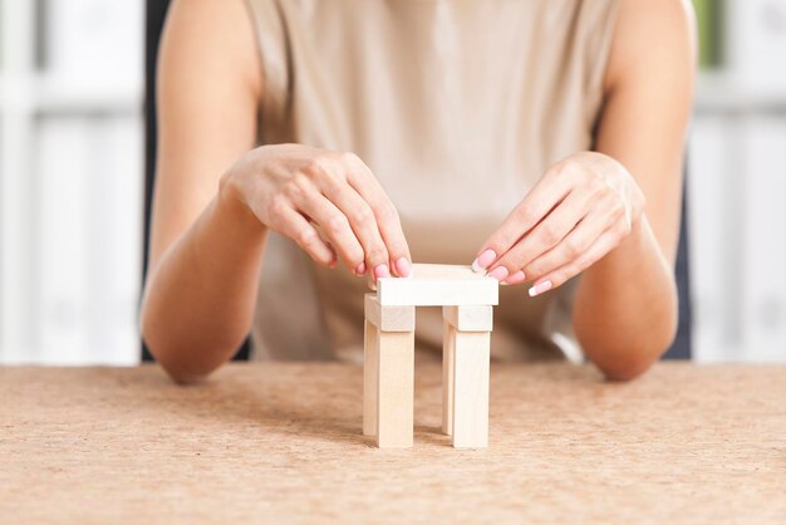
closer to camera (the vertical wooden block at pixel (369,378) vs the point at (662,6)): vertical wooden block at pixel (369,378)
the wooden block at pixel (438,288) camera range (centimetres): 101.0
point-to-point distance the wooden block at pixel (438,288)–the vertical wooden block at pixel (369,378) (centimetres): 9.1
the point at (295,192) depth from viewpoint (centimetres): 104.0
